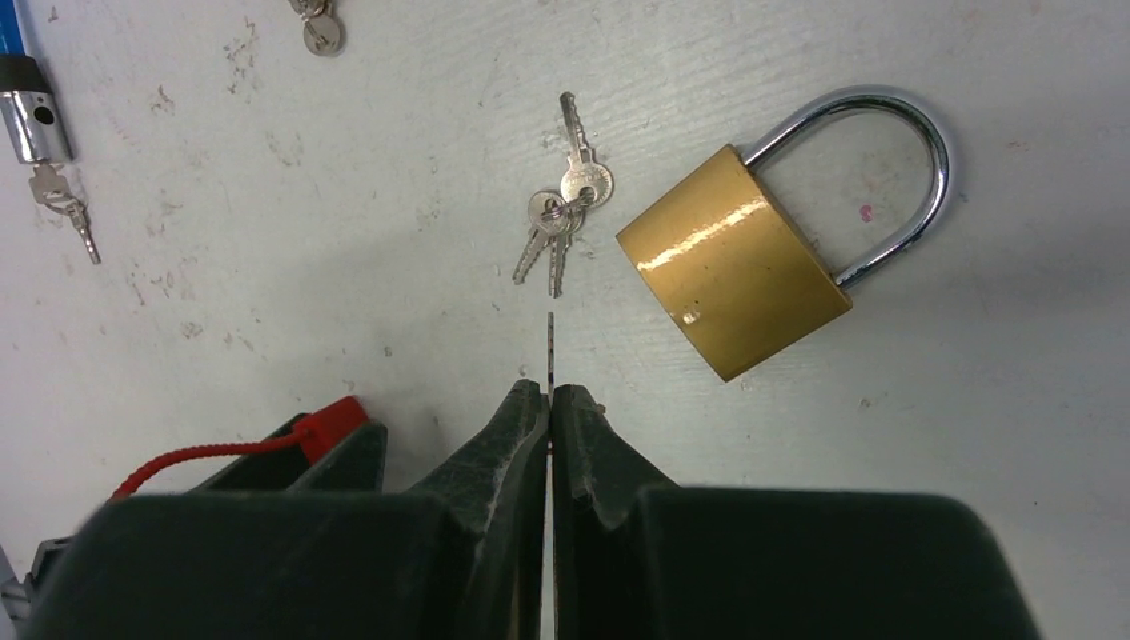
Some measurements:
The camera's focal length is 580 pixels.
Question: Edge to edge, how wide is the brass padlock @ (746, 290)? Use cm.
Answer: Around 5.8 cm, I'd say.

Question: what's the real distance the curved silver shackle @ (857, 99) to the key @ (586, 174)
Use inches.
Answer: I'd say 3.7 in.

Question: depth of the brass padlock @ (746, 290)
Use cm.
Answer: Estimated at 19.2 cm.

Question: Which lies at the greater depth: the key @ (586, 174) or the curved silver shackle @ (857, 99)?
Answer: That's the key.

